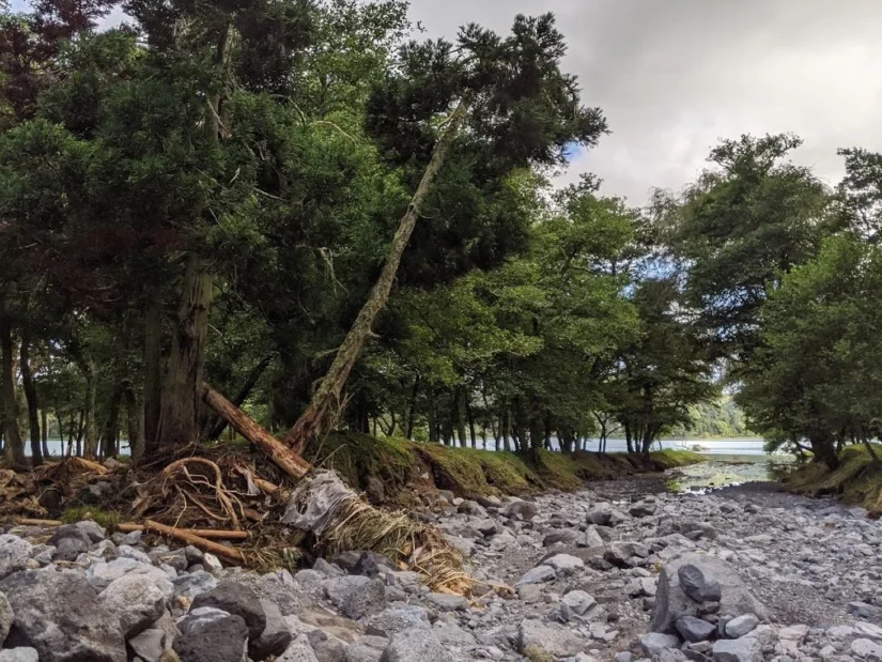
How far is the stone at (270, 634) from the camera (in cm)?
439.8
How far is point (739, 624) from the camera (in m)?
5.301
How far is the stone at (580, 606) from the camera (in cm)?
655.1
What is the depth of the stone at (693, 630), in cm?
534.0
